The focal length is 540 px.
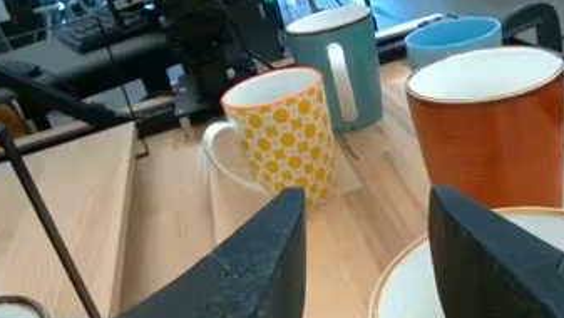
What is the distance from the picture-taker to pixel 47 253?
43.3 cm

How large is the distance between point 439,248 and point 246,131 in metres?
0.342

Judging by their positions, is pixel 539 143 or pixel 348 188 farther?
pixel 348 188

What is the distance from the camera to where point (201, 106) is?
74.0cm

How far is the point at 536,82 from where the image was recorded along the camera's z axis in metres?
0.289

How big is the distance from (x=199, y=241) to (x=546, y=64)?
307mm

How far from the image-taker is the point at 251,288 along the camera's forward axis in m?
0.067

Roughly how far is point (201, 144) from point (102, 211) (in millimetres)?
217

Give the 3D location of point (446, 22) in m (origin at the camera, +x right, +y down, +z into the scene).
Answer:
(0.164, -0.136, 0.523)

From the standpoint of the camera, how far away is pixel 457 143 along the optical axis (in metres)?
0.310

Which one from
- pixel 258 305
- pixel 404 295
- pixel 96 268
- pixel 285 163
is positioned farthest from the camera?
pixel 285 163

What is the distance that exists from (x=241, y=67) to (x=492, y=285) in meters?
0.721

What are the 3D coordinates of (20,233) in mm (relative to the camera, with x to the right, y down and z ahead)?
(-219, 62, 484)

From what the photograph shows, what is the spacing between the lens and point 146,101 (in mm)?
846

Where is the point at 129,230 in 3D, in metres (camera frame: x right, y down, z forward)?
(-0.141, 0.065, 0.529)

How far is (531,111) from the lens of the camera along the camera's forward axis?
0.955 feet

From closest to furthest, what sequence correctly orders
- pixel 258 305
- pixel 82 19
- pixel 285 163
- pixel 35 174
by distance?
pixel 258 305 < pixel 285 163 < pixel 35 174 < pixel 82 19

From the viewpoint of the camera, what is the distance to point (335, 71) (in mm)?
532

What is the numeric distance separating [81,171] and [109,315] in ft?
0.874

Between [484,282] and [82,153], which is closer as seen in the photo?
[484,282]

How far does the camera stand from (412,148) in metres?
0.516

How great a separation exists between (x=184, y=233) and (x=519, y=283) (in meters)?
0.442

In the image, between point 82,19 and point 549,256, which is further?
point 82,19
